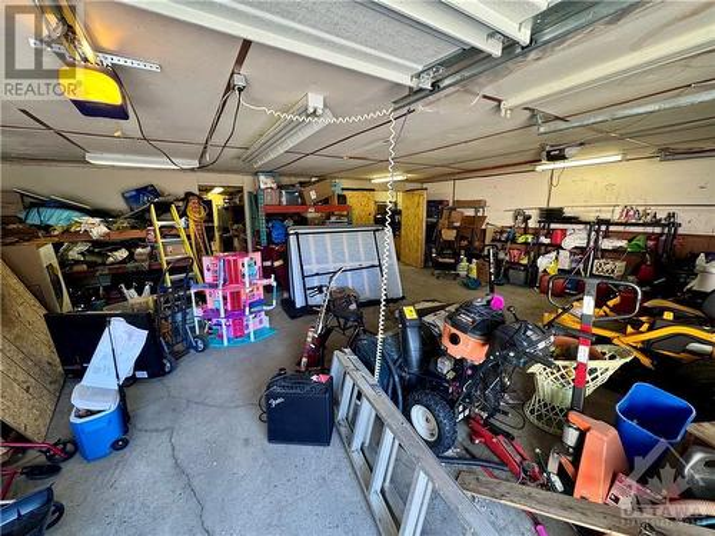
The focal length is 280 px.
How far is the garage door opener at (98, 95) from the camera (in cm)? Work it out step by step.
Edge pixels: (59, 69), (128, 118)
True size ≈ 33.6 cm
Size in the image = sqrt((128 - 59)^2 + (118 - 69)^2) = 85 px
Depth = focal length * true size / size in the image = 280 * 33.6 / 85 = 110.7 cm
